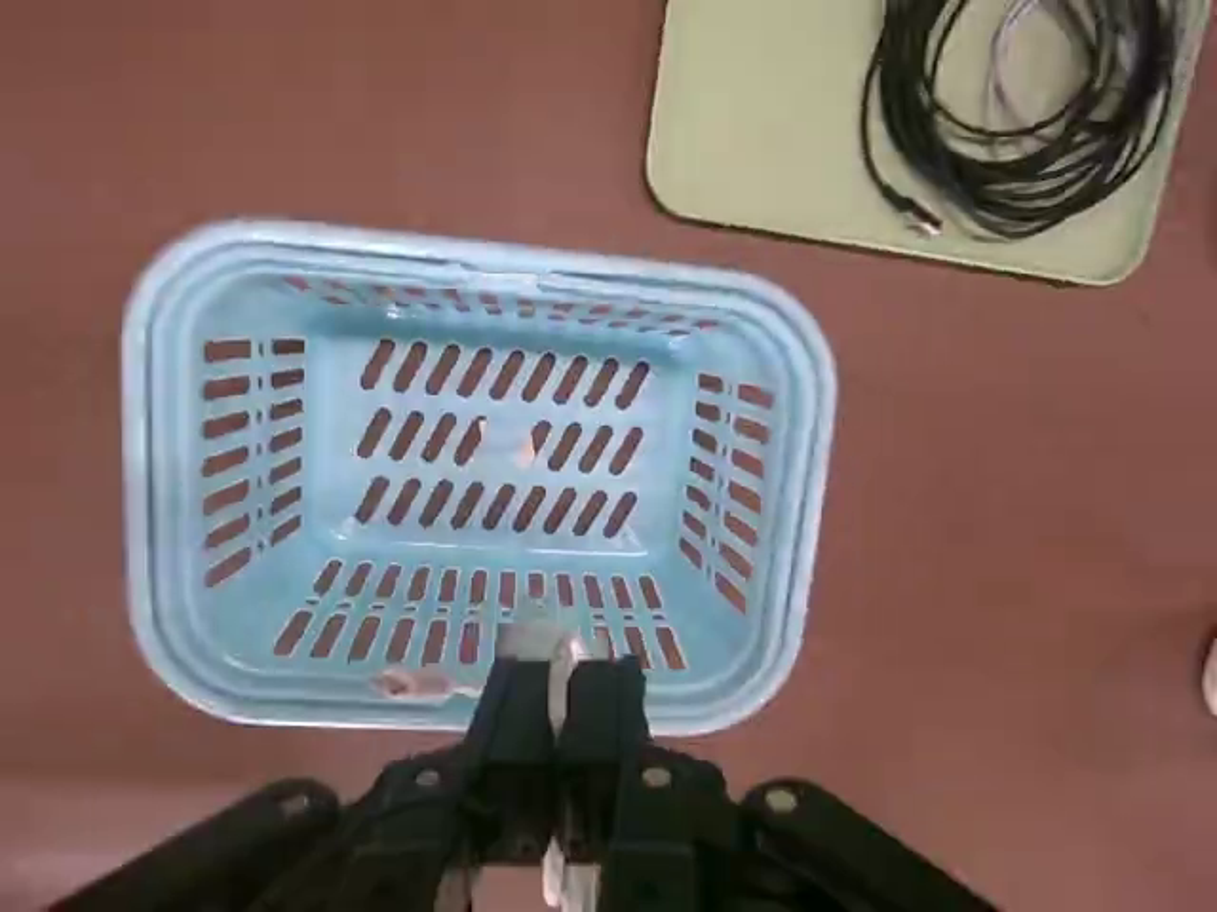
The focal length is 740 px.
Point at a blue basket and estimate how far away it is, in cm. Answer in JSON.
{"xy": [404, 445], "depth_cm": 51.0}
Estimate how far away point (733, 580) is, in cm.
42.8
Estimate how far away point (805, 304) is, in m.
0.52
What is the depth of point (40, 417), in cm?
47.6
